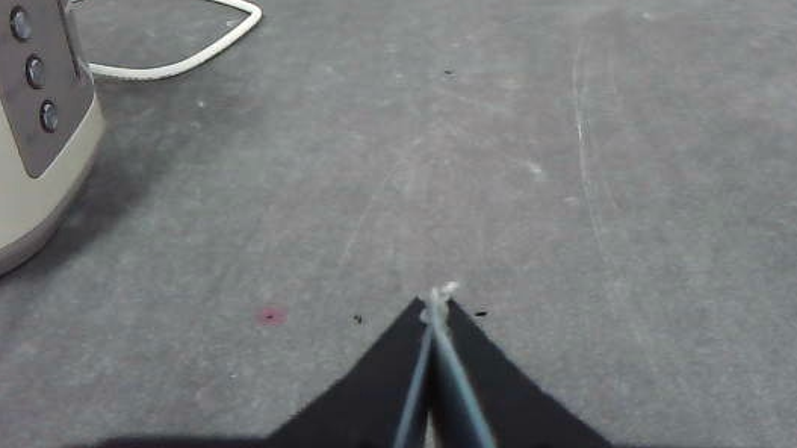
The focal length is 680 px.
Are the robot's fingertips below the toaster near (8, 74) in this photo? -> yes
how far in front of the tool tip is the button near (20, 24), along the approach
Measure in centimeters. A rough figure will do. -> about 16cm
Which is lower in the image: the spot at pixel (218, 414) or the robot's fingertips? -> the spot at pixel (218, 414)
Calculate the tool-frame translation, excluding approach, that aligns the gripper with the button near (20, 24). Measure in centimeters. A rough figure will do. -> left by 17cm / up by 3cm
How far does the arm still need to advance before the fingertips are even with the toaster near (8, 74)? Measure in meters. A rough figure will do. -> about 0.15m
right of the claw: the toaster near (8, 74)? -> no
